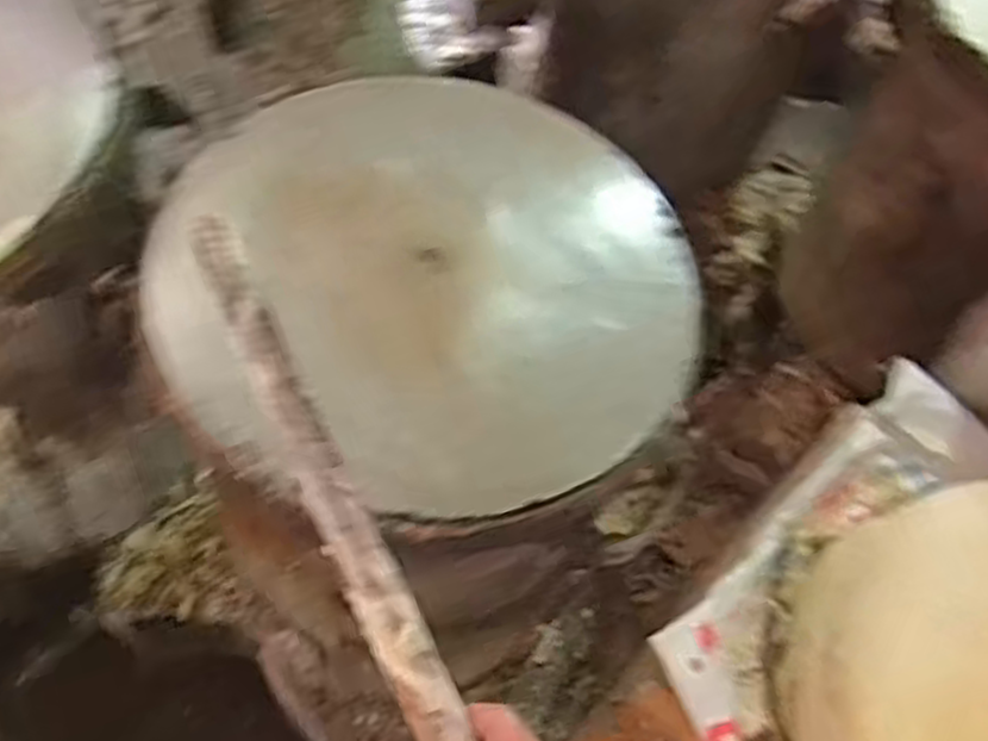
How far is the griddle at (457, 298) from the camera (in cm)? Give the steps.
Endpoints: (140, 298), (703, 298)
Real size ≈ 40.1 cm
Size in pixels = 703 - 140 = 563 px
Focal length ≈ 920 px
Distance = focal length · real size / size in pixels = 920 · 40.1 / 563 = 65.5 cm
